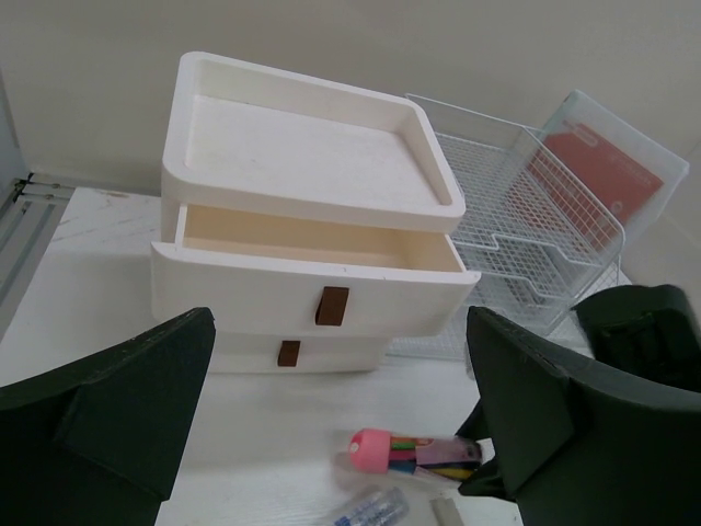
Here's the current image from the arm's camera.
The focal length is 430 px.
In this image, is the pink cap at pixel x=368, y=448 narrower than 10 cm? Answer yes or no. yes
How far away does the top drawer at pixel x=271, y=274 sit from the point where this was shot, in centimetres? 30.4 cm.
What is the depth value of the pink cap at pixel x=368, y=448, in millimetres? The pink cap at pixel x=368, y=448 sits about 429 mm away.
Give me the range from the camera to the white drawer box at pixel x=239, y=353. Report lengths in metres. The white drawer box at pixel x=239, y=353 sits about 0.474 m away.
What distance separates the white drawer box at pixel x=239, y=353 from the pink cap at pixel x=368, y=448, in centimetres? That's roughly 17.2 cm.
